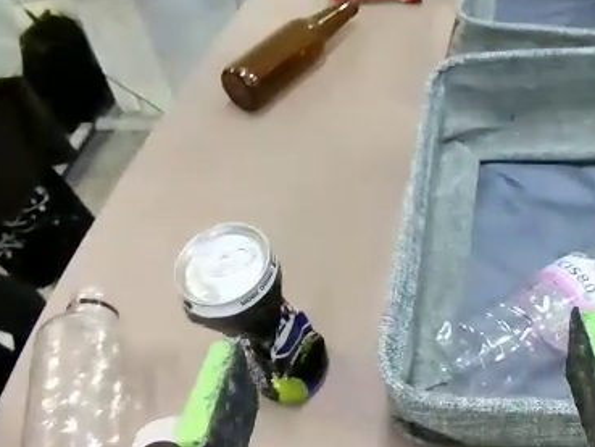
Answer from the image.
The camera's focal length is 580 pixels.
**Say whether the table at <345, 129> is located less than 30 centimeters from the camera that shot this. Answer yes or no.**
No.

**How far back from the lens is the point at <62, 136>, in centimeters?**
It's 108.5 centimeters away.

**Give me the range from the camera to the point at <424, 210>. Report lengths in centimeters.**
The point at <424, 210> sits about 36.8 centimeters away.

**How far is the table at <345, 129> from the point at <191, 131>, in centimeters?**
Close to 16.6 centimeters.

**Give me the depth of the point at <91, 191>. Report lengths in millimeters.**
Maybe 1899 millimeters.

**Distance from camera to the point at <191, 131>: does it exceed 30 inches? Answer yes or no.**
No.

